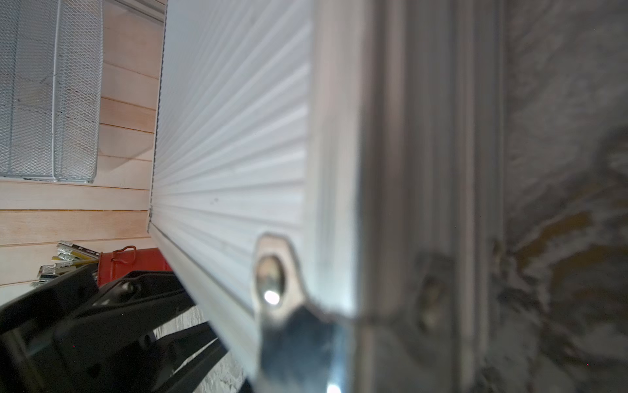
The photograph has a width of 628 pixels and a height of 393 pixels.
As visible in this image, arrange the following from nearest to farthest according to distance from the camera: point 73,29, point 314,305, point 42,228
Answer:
1. point 314,305
2. point 73,29
3. point 42,228

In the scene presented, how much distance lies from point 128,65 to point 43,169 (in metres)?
0.258

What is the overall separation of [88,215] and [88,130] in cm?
17.6

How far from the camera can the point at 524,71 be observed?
6.2cm

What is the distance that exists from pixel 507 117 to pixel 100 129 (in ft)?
2.149

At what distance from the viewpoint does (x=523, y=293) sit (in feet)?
0.201

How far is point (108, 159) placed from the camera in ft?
1.616

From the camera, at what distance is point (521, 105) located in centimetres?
6.2

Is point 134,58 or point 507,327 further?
point 134,58

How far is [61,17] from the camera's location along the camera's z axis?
39.2 cm

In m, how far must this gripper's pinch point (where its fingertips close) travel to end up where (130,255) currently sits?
0.451

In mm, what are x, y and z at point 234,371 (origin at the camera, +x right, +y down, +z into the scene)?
(-61, 152, 202)

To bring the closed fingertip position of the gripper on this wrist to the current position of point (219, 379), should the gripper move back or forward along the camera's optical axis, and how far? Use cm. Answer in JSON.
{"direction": "forward", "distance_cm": 13.5}

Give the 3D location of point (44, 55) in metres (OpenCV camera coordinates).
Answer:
(-0.453, -0.228, 0.386)

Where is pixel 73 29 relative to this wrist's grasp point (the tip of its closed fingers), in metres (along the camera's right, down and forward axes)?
(-0.422, -0.334, 0.309)

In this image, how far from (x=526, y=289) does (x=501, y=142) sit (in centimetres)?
3.9

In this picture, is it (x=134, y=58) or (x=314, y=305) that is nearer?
(x=314, y=305)

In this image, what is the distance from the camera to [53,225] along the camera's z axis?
0.454m

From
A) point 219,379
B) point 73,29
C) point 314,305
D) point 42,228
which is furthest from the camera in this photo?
point 42,228

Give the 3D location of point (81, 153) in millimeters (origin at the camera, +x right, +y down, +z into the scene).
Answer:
(-429, -73, 428)

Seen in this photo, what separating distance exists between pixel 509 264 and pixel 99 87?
2.099 feet

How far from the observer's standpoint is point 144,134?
0.525 metres

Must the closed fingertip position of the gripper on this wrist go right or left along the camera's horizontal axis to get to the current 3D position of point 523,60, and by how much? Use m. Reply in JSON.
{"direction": "right", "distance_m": 0.062}

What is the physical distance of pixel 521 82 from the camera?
6.2 centimetres

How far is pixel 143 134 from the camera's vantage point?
52.4 cm

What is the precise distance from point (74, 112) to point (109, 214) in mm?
209

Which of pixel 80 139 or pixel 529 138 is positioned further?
pixel 80 139
